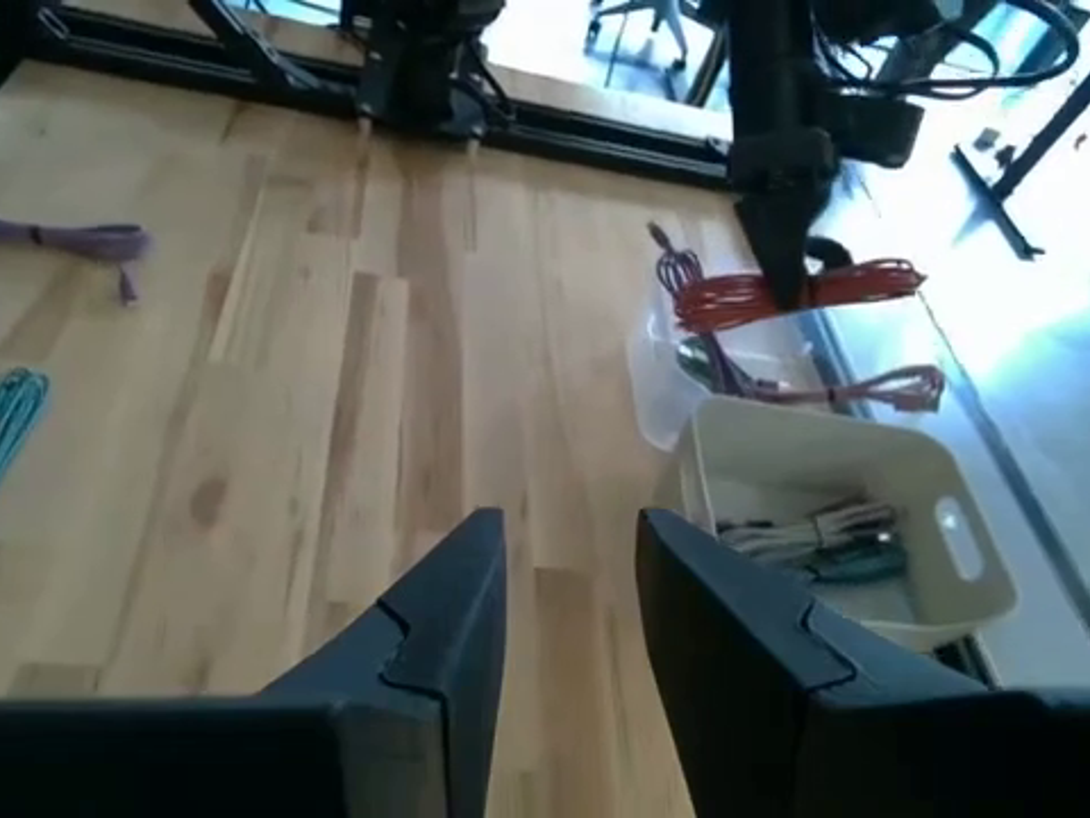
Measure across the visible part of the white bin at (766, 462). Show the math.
Physical size ≈ 21.6 cm
Edges: (696, 413), (1013, 600)
Size in pixels = √((1013 − 696)² + (600 − 413)²) = 368 px
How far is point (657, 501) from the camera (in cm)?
51.2
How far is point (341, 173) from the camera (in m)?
0.667
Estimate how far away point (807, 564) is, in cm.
49.0
